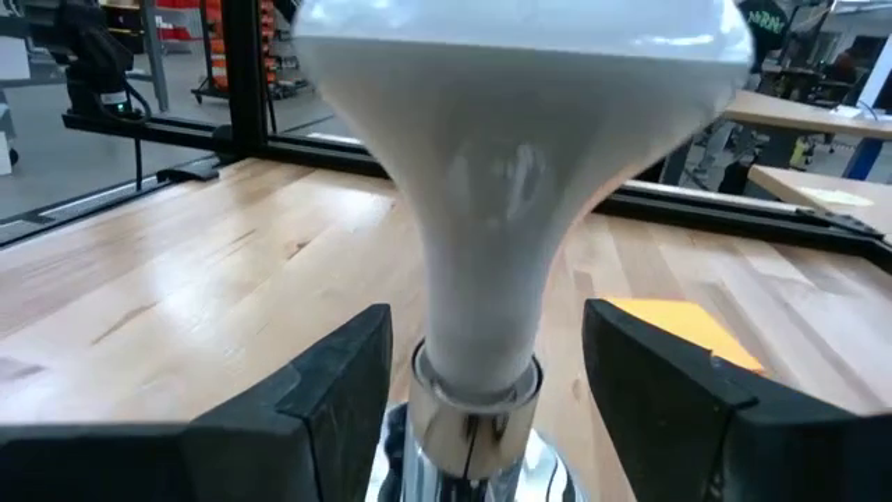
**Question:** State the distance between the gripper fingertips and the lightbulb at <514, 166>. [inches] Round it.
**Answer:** Around 2 inches.

